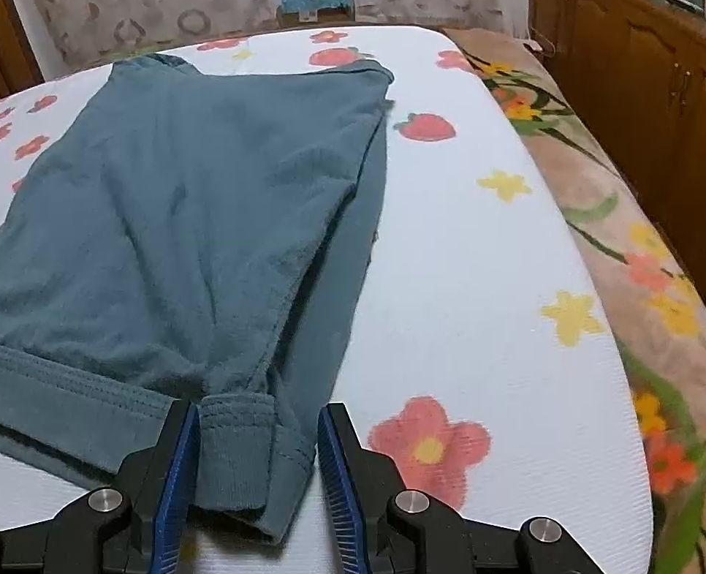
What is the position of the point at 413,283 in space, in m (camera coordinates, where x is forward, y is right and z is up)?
(0.168, 0.022, 0.001)

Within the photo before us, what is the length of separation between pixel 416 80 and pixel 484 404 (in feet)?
0.758

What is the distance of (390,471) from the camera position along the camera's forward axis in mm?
92

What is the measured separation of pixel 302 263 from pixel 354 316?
0.085ft

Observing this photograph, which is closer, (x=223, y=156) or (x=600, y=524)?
(x=600, y=524)

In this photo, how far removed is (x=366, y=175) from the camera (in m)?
0.206

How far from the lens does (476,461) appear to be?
120 mm

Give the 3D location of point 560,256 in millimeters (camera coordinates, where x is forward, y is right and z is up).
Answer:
(174, 84, 13)

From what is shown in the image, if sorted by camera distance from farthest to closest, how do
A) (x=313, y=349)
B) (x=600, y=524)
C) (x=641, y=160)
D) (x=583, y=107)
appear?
1. (x=583, y=107)
2. (x=641, y=160)
3. (x=313, y=349)
4. (x=600, y=524)

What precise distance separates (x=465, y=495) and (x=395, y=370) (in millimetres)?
46

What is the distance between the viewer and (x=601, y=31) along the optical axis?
4.290ft

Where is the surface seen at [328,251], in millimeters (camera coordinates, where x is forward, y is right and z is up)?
(177, -9, 13)

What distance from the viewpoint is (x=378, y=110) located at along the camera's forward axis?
9.74 inches

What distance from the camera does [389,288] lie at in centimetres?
16.7

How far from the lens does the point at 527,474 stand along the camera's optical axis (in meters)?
0.116

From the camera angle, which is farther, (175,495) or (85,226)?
(85,226)

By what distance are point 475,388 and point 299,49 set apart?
31.1 centimetres

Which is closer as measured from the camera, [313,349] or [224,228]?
[313,349]

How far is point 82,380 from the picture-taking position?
138mm

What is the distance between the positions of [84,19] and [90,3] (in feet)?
0.305

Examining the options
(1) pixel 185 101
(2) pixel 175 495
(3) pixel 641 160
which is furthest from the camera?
(3) pixel 641 160

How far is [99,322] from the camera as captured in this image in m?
0.159

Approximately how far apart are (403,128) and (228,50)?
20.8cm
